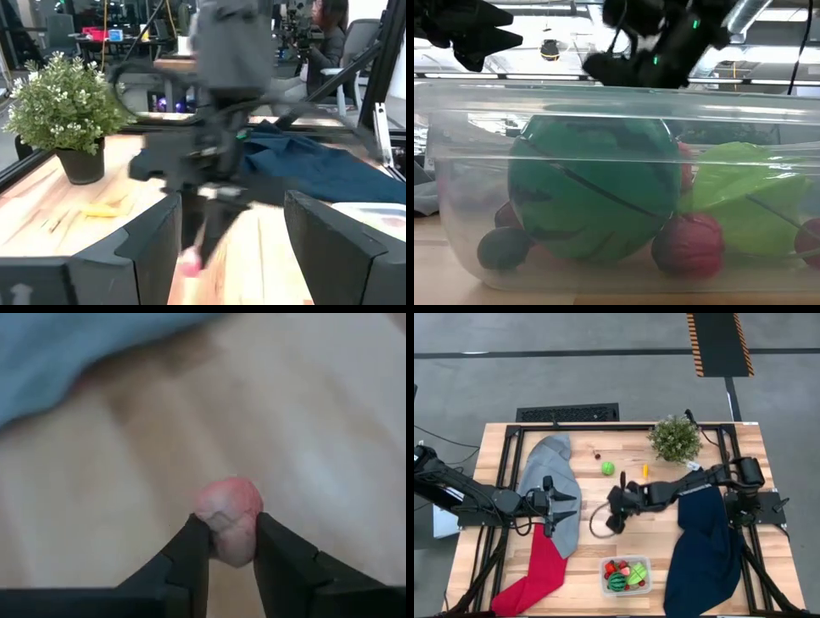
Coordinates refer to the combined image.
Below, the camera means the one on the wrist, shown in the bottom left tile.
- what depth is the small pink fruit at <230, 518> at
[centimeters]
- Approximately 9.6 centimeters
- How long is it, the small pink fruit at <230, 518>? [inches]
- Approximately 1.1 inches
